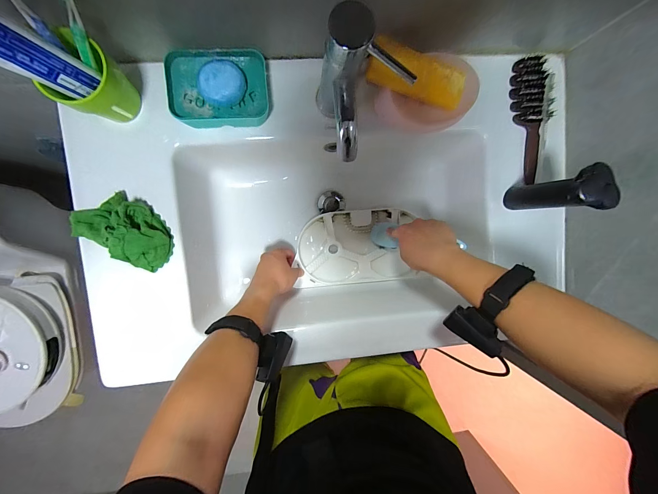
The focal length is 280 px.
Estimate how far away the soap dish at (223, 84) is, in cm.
41.1
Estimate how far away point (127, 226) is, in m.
0.395
